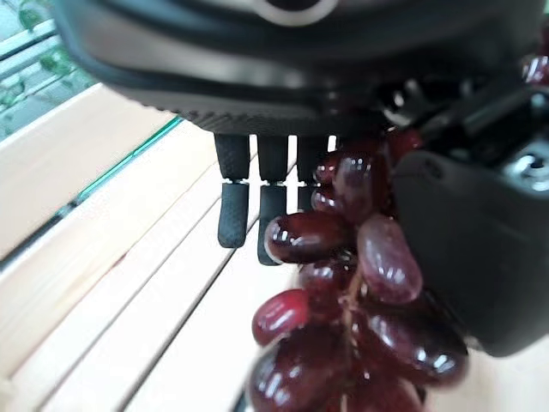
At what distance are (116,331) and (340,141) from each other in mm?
237

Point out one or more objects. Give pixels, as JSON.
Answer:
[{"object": "grapes", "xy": [361, 283]}]

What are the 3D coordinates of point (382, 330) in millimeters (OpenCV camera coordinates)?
(26, 31, 70)

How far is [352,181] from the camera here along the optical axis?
8.2cm

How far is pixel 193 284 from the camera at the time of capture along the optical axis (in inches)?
9.21

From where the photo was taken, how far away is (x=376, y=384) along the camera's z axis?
0.07 m

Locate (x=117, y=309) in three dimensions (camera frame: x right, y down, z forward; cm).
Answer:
(-14.8, 8.4, 22.9)

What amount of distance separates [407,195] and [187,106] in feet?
0.19

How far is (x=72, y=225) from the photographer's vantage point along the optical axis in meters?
0.24

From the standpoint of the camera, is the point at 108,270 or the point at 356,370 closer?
the point at 356,370

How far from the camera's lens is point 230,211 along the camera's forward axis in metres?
0.13

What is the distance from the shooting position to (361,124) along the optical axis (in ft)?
0.25

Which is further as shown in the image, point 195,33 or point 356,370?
point 356,370

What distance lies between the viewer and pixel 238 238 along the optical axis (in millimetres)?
128

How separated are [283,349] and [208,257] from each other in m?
0.20

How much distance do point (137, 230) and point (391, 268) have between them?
285 millimetres

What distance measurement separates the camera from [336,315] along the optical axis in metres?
0.07
